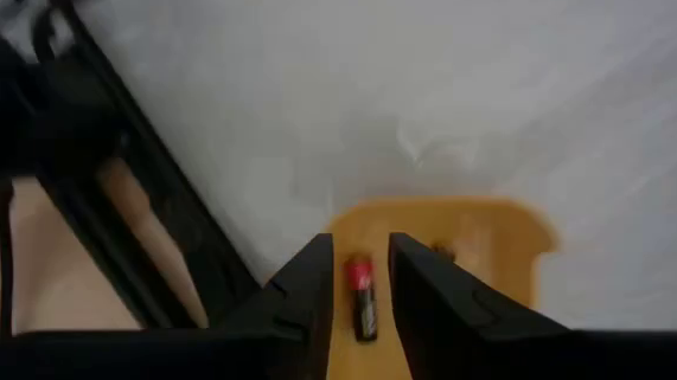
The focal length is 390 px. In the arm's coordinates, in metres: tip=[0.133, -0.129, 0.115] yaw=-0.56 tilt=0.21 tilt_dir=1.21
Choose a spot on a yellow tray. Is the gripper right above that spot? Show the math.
Yellow tray: pixel (474, 246)
Going straight down, the gripper lands at: (349, 188)
Error right in the image ≈ 0.072 m
Error up in the image ≈ -0.033 m
Image right, in the arm's axes = (cos(yaw), sin(yaw)) = (cos(-0.56), sin(-0.56)) = (0.847, -0.531)
Image up, in the arm's axes = (-sin(yaw), cos(yaw)) = (0.531, 0.847)
Move = error right × image right + error up × image up = 0.072 × (0.847, -0.531) + (-0.033) × (0.531, 0.847) = (0.043, -0.066) m
Goal = tip + move = (0.133, -0.129) + (0.043, -0.066) = (0.176, -0.195) m
Length of the move = √(0.043² + (-0.066)²) = 0.079 m
Lined up (within 0.02 m)? 0.079 ≥ 0.02, so no
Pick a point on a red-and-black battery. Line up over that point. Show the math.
Red-and-black battery: pixel (359, 297)
Going straight down, the gripper lands at: (349, 188)
Error right in the image ≈ 0.005 m
Error up in the image ≈ -0.059 m
Image right, in the arm's axes = (cos(yaw), sin(yaw)) = (cos(-0.56), sin(-0.56)) = (0.847, -0.531)
Image up, in the arm's axes = (-sin(yaw), cos(yaw)) = (0.531, 0.847)
Move = error right × image right + error up × image up = 0.005 × (0.847, -0.531) + (-0.059) × (0.531, 0.847) = (-0.027, -0.053) m
Goal = tip + move = (0.133, -0.129) + (-0.027, -0.053) = (0.106, -0.182) m
Length of the move = √((-0.027)² + (-0.053)²) = 0.059 m
Already lined up (within 0.02 m)? 0.059 ≥ 0.02, so no
